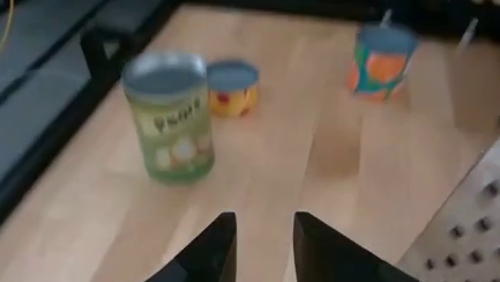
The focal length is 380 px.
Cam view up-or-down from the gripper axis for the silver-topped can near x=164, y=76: Up
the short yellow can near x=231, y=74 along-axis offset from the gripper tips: 314mm
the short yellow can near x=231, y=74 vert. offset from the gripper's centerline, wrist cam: 5mm up
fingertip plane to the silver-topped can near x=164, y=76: 202mm
